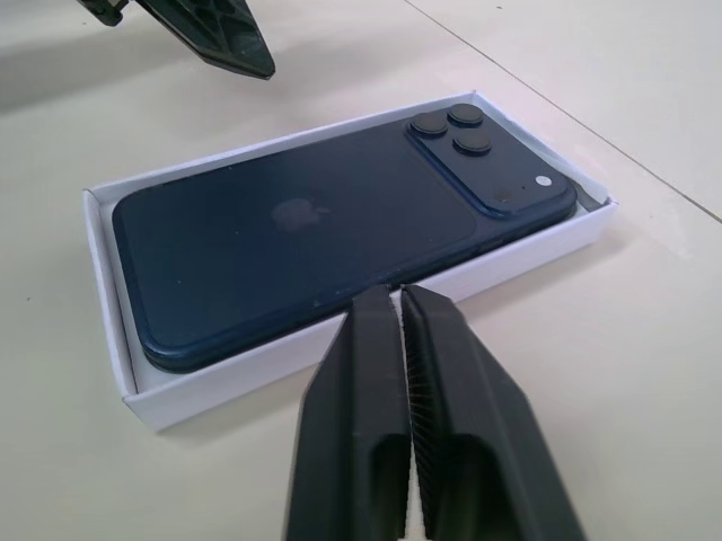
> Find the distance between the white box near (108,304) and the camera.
roughly 0.134 metres
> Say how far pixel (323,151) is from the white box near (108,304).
roughly 0.101 metres
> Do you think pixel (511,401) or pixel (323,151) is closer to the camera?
pixel (511,401)
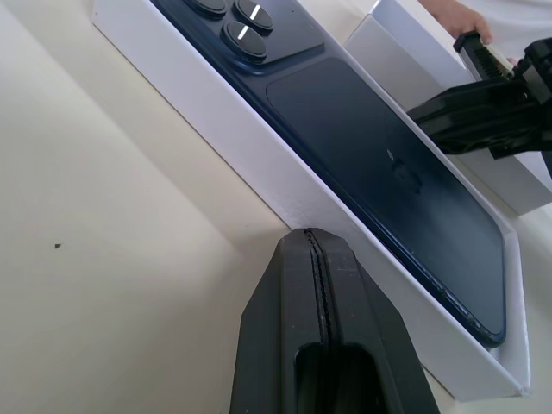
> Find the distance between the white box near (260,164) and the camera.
roughly 0.102 metres
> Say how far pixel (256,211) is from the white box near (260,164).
roughly 0.014 metres
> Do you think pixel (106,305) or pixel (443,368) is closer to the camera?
pixel (106,305)
